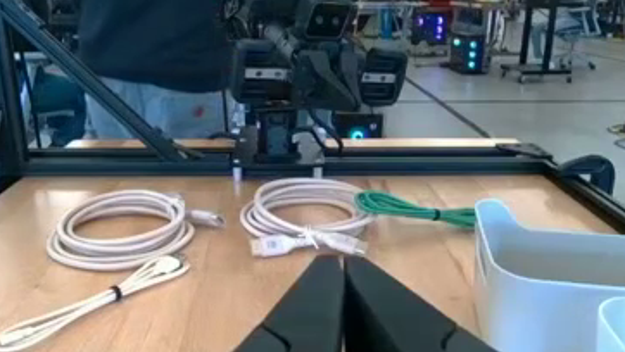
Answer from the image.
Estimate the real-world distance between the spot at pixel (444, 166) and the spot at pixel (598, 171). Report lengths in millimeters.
191 millimeters

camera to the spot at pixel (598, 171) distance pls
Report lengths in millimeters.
728 millimeters

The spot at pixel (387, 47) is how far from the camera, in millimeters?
619 millimeters

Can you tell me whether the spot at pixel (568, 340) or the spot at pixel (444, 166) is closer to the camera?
the spot at pixel (568, 340)

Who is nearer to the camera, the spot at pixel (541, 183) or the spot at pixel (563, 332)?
the spot at pixel (563, 332)

